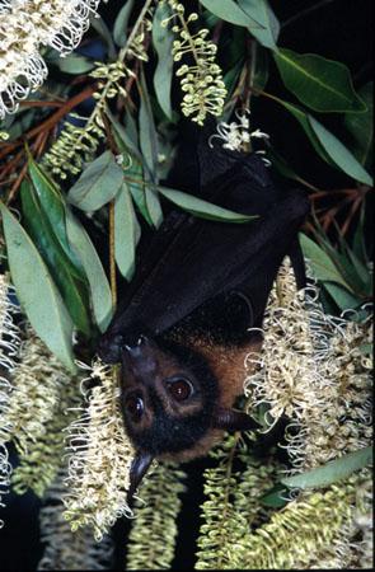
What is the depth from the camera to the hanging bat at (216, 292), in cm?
119.2
